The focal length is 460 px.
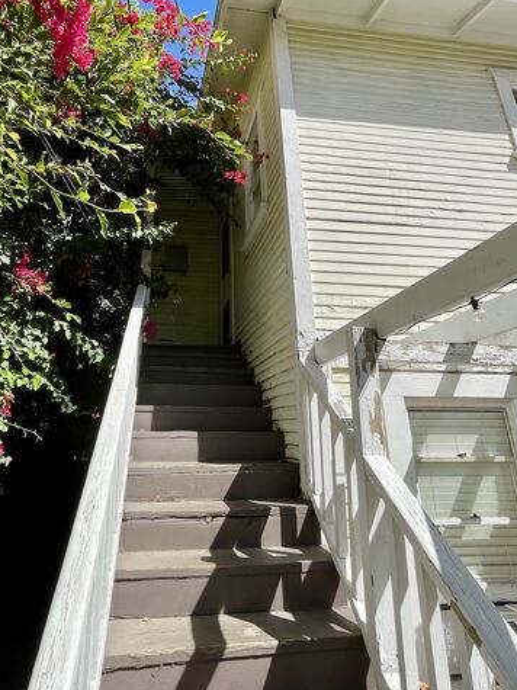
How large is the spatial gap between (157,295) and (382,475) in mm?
3139

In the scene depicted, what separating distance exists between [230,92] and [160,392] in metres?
3.36

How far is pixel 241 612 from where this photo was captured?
8.57 feet

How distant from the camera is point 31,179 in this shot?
116 inches

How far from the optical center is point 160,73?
12.6 ft

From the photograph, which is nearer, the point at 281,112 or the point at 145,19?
the point at 145,19

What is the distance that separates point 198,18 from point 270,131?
250cm

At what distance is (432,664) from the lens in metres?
1.87

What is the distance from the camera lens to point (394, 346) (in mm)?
2661

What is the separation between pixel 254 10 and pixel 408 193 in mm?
2411

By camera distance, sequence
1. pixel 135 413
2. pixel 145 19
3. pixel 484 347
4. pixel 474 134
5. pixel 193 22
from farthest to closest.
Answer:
pixel 474 134
pixel 135 413
pixel 484 347
pixel 145 19
pixel 193 22

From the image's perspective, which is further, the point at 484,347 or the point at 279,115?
the point at 279,115

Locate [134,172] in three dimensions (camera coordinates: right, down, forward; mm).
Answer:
(-1266, -1768, 4339)

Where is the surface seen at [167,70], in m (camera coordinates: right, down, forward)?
(-0.89, -2.70, 4.09)

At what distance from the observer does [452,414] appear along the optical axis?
371 centimetres

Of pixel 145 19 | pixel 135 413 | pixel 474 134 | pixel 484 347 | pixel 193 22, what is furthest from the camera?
pixel 474 134

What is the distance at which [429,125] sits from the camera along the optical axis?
4376 millimetres

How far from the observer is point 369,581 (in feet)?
7.44

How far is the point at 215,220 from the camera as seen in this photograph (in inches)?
304

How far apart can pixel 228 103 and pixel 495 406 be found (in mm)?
3994

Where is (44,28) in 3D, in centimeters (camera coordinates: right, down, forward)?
(-85, -127, 159)

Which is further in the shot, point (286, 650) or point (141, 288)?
point (141, 288)

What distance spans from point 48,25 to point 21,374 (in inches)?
80.9
